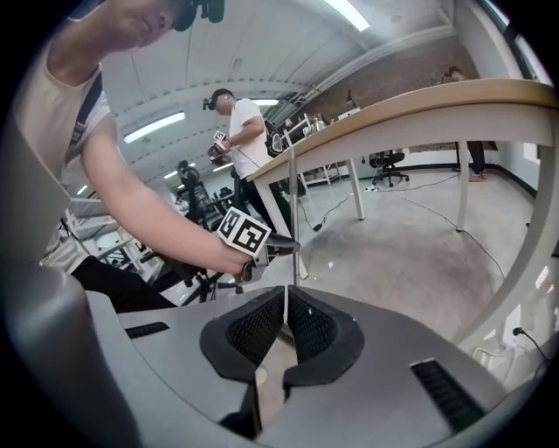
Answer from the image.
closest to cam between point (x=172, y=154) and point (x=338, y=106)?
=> Point (x=338, y=106).
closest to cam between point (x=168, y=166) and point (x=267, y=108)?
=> Point (x=267, y=108).
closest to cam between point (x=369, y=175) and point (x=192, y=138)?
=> Point (x=369, y=175).
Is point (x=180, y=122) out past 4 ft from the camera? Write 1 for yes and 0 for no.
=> 1
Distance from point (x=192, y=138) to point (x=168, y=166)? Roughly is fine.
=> 5 ft.
